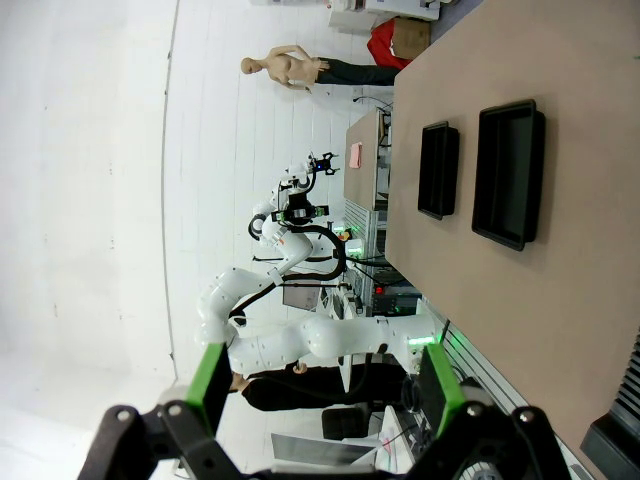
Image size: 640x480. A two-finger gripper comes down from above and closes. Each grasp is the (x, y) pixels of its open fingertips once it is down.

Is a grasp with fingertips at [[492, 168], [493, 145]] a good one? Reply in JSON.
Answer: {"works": false, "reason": "too_narrow"}

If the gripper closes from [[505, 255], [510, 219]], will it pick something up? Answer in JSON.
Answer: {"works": true}

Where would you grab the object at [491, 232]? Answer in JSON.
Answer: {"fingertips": [[521, 94], [521, 129]]}

